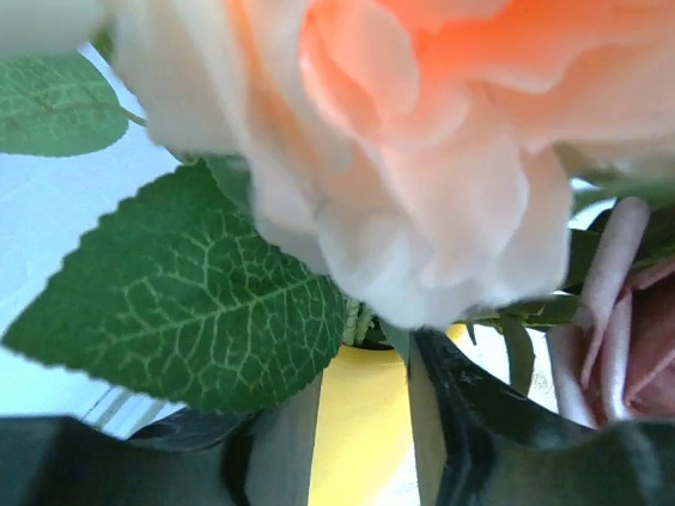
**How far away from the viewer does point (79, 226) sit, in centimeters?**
roughly 32.7 centimeters

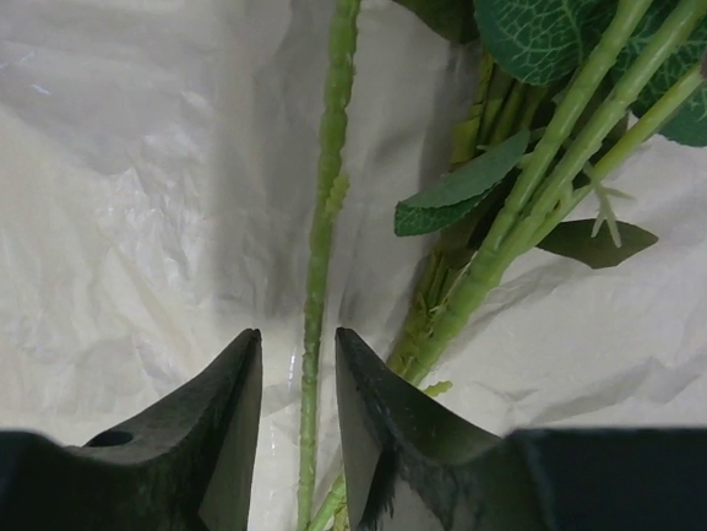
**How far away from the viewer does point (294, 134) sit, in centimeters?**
roughly 13.1 centimeters

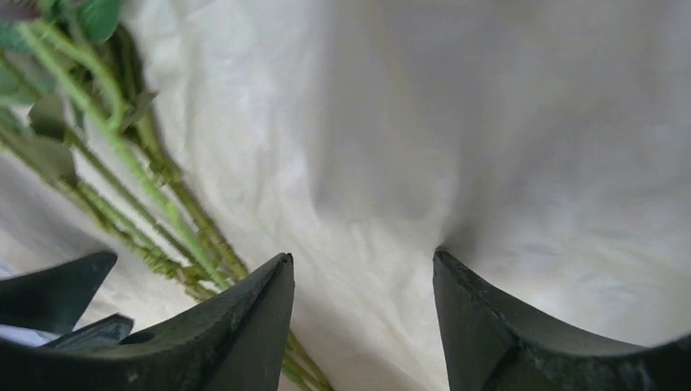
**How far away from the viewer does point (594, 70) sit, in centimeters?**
roughly 9.9 centimeters

